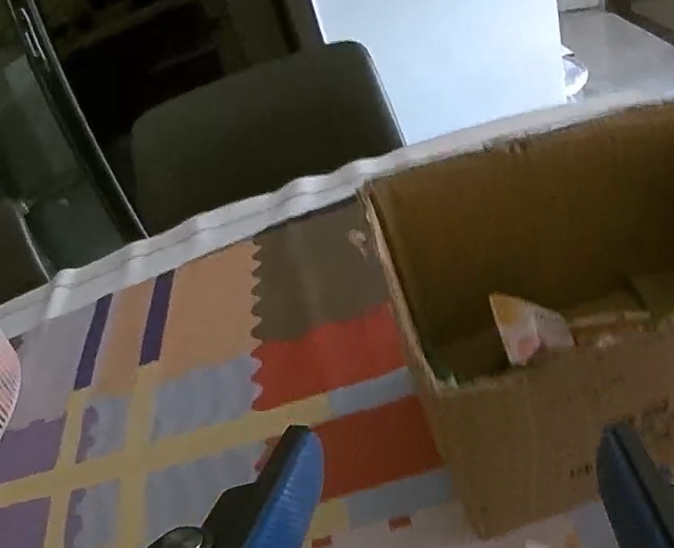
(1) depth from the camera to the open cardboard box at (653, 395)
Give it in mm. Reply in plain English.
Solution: Measured from the camera, the open cardboard box at (653, 395) is 192 mm away.
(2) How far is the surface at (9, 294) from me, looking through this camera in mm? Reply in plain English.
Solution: In this image, the depth of the surface at (9, 294) is roughly 730 mm.
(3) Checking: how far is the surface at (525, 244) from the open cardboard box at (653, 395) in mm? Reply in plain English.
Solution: Going straight from the surface at (525, 244) to the open cardboard box at (653, 395) covers 144 mm.
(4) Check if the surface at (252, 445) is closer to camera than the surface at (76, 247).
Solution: Yes
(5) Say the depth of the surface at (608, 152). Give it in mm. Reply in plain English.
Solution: The distance from the camera to the surface at (608, 152) comes out to 281 mm.
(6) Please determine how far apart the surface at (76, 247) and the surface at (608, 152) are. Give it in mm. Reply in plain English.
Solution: A string stretched from the surface at (76, 247) to the surface at (608, 152) would measure 1789 mm.
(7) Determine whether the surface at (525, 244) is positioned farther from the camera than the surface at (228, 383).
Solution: No
